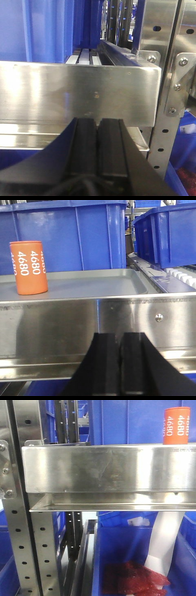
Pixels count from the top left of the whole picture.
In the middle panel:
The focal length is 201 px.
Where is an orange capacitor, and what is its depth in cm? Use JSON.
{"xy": [28, 267], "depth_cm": 31.7}
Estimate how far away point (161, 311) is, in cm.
21.3
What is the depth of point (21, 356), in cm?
22.0
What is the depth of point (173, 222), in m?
0.590
